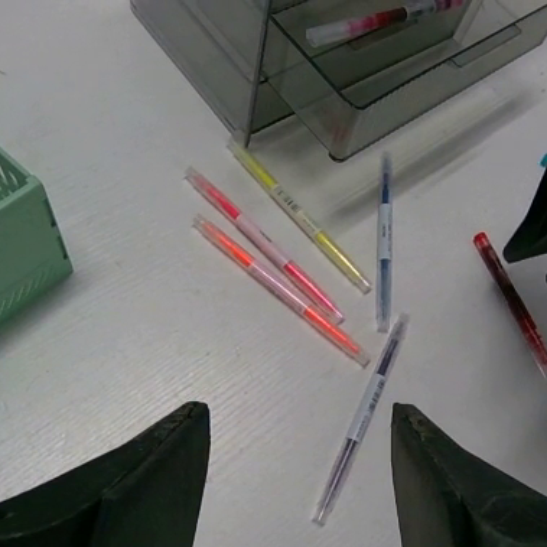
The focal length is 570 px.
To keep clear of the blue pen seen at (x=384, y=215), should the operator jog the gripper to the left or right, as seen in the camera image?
Left
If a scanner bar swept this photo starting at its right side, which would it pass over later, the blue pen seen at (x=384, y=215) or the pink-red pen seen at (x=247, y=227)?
The pink-red pen
